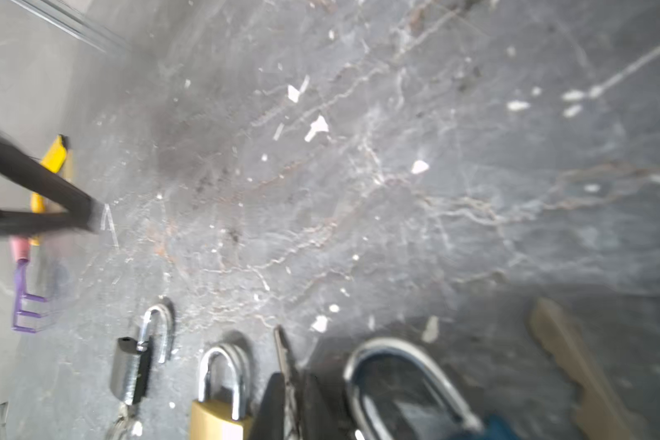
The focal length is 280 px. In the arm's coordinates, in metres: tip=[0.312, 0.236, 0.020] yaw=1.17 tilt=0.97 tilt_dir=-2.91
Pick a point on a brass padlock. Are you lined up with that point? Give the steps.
Brass padlock: pixel (218, 421)
Where the gripper would land if lowered straight down: (306, 381)
Gap right in the image ≈ -0.038 m
Gap up in the image ≈ -0.017 m
Image right, in the arm's axes = (cos(yaw), sin(yaw)) = (cos(1.17), sin(1.17)) = (0.390, 0.921)
Image up, in the arm's axes = (-sin(yaw), cos(yaw)) = (-0.921, 0.390)
Move = gap right * image right + gap up * image up = -0.038 * (0.390, 0.921) + (-0.017) * (-0.921, 0.390) = (0.001, -0.042) m
Goal = tip + move = (0.312, 0.236) + (0.001, -0.042) = (0.313, 0.194) m
Length of the move = sqrt(0.001^2 + (-0.042)^2) = 0.042 m
Lined up (within 0.02 m)? 0.042 >= 0.02, so no
